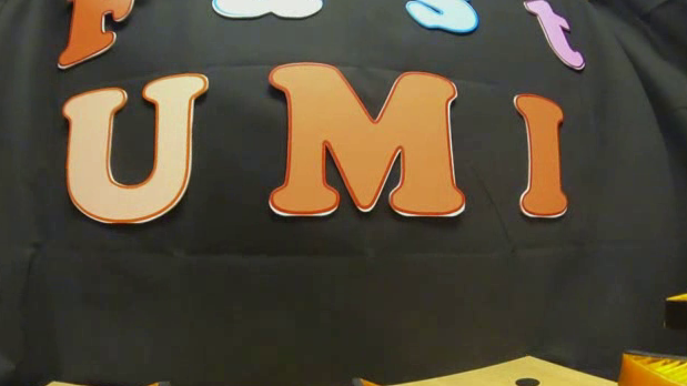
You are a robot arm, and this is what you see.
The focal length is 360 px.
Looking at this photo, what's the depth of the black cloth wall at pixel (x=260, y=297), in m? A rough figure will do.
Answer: Roughly 0.57 m
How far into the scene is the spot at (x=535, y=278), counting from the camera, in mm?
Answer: Roughly 677 mm
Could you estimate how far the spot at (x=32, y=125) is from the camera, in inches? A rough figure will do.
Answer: Roughly 20 in
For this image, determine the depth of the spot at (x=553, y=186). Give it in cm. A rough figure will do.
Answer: Roughly 70 cm
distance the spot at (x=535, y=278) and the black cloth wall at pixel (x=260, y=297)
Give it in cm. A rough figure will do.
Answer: Roughly 58 cm
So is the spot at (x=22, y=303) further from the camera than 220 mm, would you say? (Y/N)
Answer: Y
